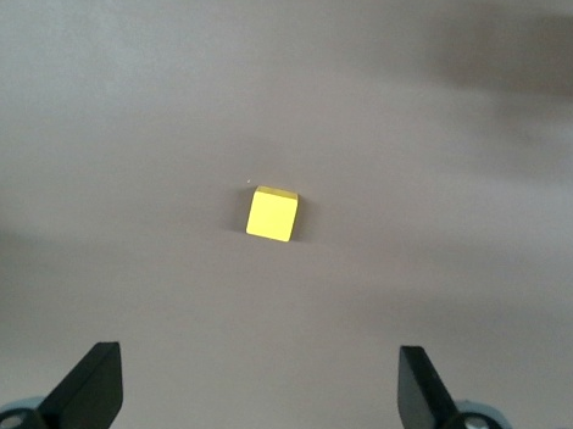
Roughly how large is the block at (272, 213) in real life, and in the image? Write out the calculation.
Actual size ≈ 5.7 cm
Opposite edges: (268, 238), (277, 189)
Size in pixels = √((277 - 268)² + (238 - 189)²) = 50 px
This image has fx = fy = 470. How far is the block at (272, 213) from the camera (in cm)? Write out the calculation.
Distance from the camera = focal length · actual size / size in pixels = 470 · 5.7 / 50 = 53.6 cm
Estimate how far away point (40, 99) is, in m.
0.561
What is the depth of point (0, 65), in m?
0.556
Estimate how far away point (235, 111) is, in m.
0.561
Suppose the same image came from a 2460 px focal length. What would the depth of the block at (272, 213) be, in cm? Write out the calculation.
Distance from the camera = focal length · actual size / size in pixels = 2460 · 5.7 / 50 = 280.4 cm
